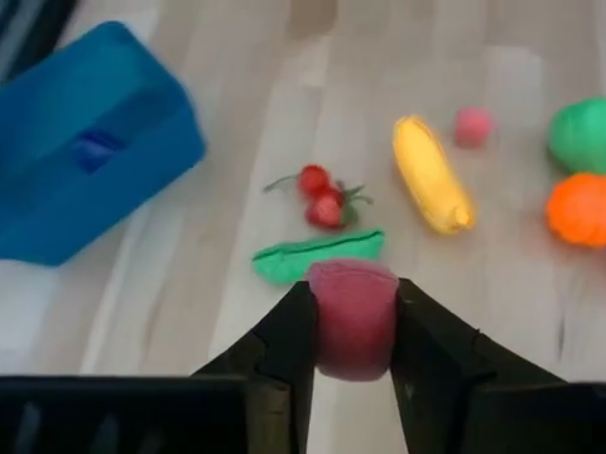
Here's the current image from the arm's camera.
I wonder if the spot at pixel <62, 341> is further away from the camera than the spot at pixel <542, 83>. Nope
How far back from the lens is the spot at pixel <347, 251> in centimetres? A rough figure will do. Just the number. 27
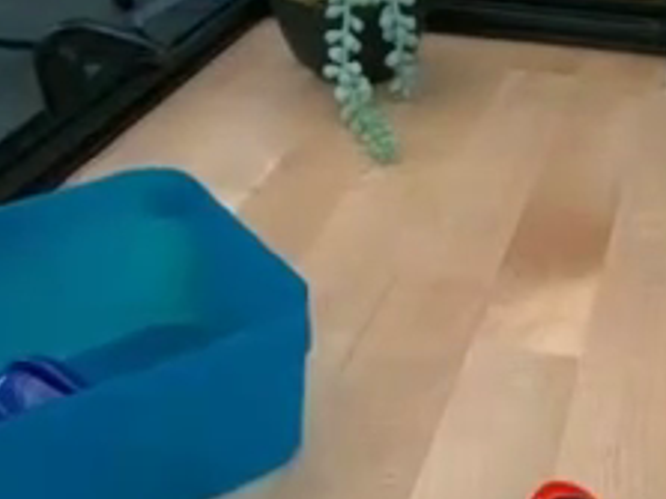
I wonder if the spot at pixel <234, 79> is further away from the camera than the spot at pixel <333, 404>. Yep
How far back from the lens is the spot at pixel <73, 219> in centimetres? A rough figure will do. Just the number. 41
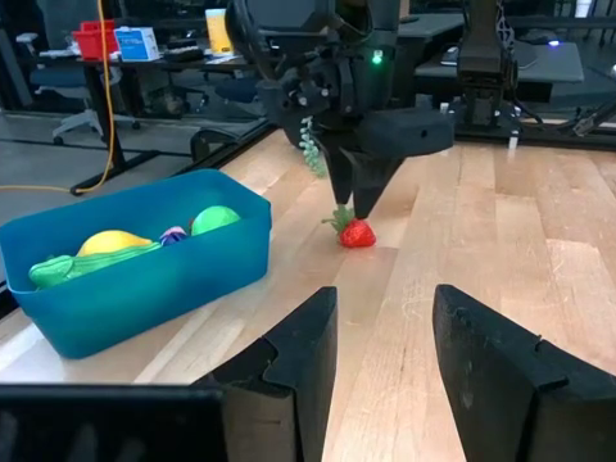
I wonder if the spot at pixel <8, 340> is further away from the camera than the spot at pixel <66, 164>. Nope
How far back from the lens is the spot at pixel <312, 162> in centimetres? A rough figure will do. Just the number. 59
